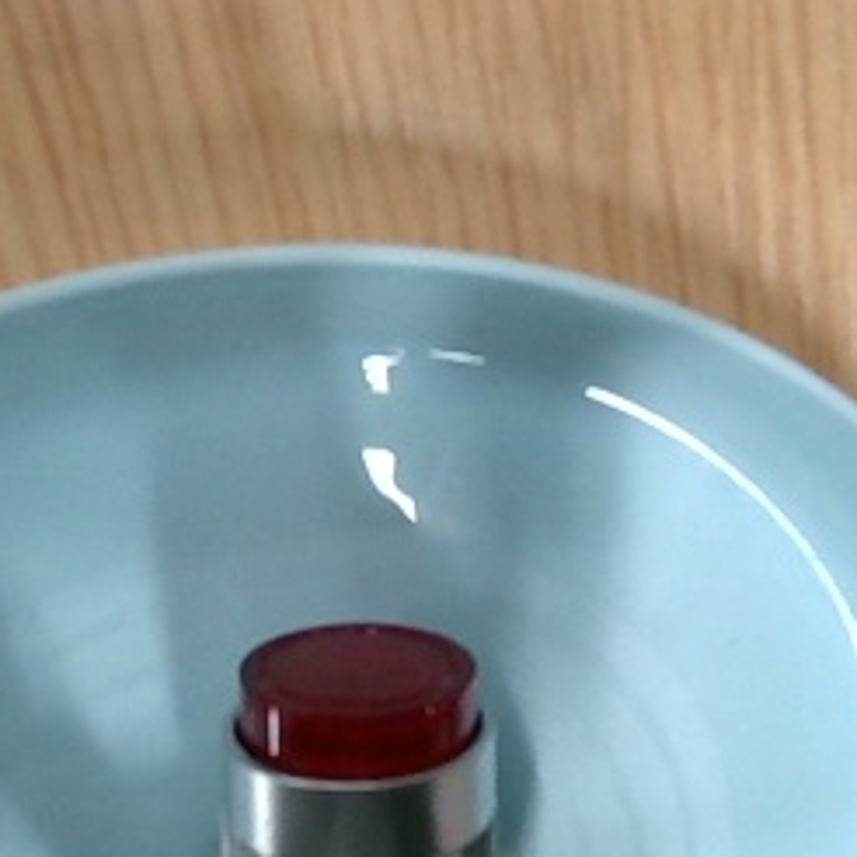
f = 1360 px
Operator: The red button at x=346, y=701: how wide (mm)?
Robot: Looks like 22 mm.
